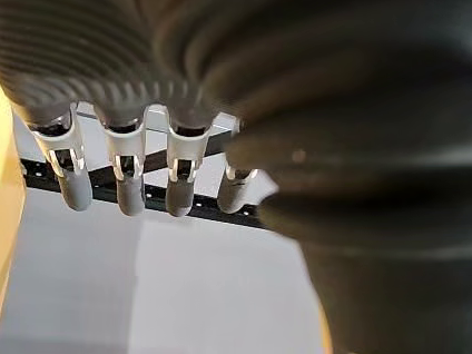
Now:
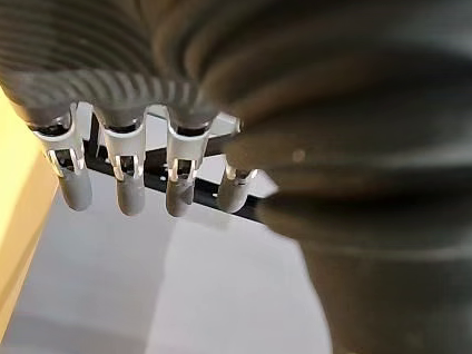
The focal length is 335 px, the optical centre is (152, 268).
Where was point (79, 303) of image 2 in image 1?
[59, 319]
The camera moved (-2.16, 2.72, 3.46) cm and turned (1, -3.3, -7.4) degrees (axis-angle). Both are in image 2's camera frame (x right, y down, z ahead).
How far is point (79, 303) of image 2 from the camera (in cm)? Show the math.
In image 1: (59, 319)
Lens distortion: small
Corrected for the turn = (59, 319) rotated by (-1, 3.3, 7.4) degrees = (73, 313)
Shift in y = 313 - 303 = 10 px
Pixels from centre = 313 - 268 = 45 px
Depth = (focal length * move down - pixels from centre * move ahead) / shift = (335 * 2.72 - 45 * 3.46) / 10 = (911.2 - 155.7) / 10 = 755.5 / 10 = 75.5 cm
